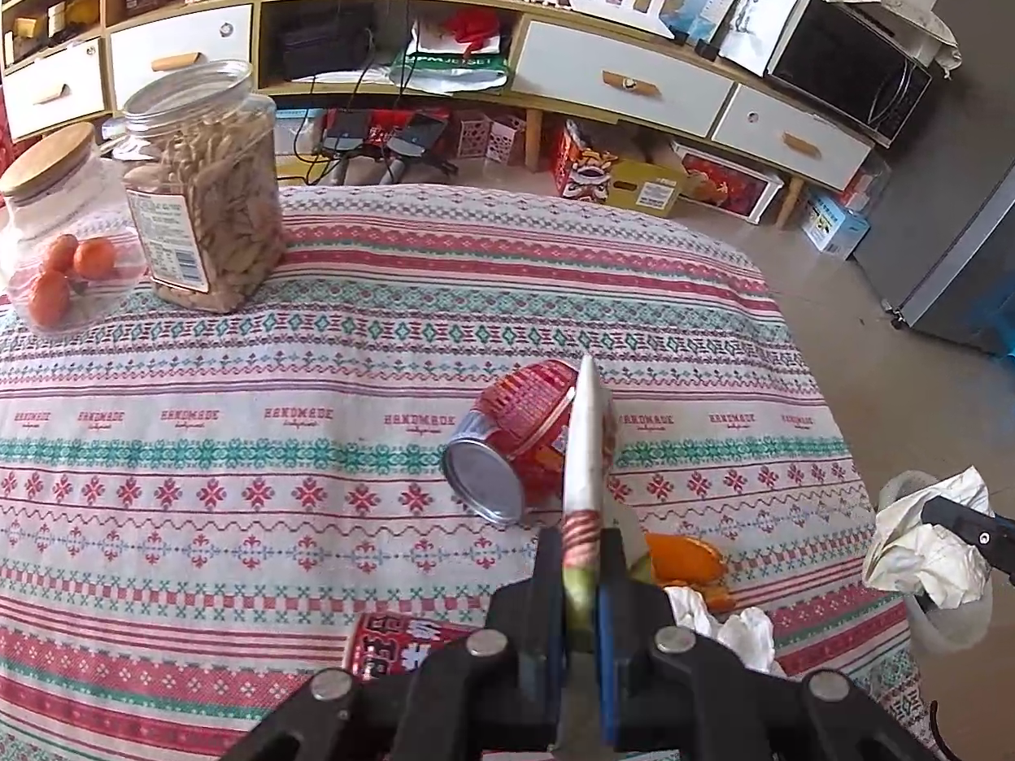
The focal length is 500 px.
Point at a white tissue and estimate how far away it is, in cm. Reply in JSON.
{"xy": [747, 632], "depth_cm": 21.4}
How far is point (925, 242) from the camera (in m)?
1.09
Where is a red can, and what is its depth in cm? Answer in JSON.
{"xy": [503, 459], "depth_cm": 21.9}
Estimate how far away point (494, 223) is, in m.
0.39
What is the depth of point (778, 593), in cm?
27.3
